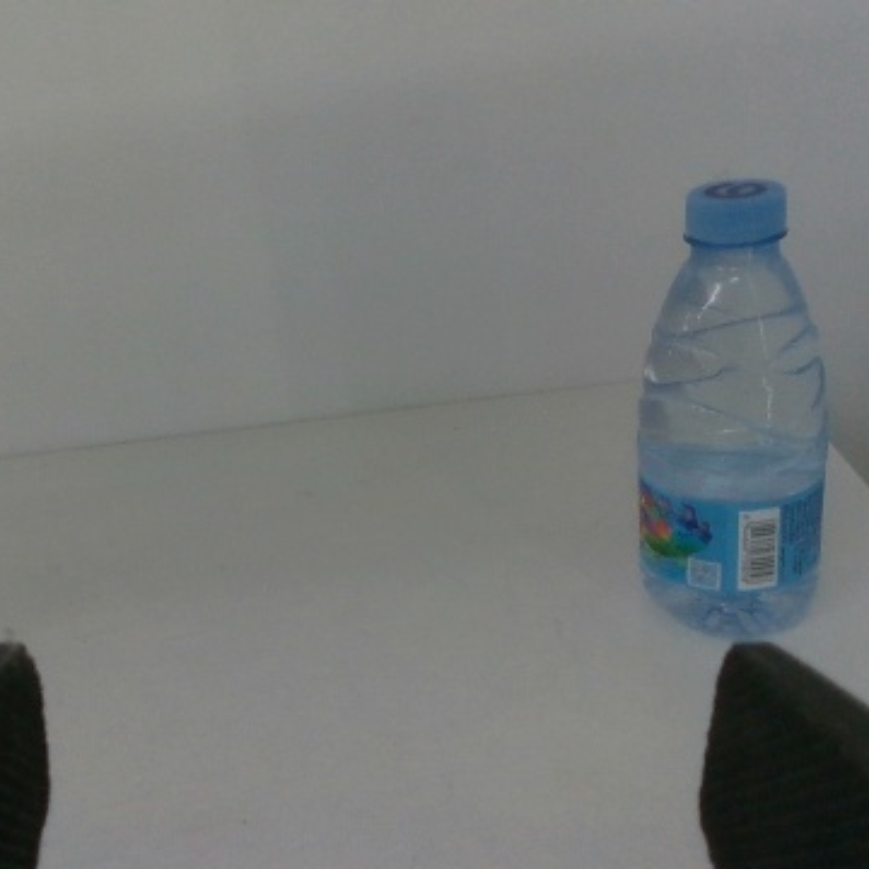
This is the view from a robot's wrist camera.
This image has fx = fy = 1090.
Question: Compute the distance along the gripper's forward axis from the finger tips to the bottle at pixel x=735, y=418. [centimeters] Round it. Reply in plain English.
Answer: Only counting the approach direction, the bottle at pixel x=735, y=418 is forward of the fingertip plane by 26 cm.

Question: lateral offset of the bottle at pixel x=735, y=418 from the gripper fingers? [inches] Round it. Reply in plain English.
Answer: The off-center distance of the bottle at pixel x=735, y=418 from the gripper centerline is 5 in to the right.

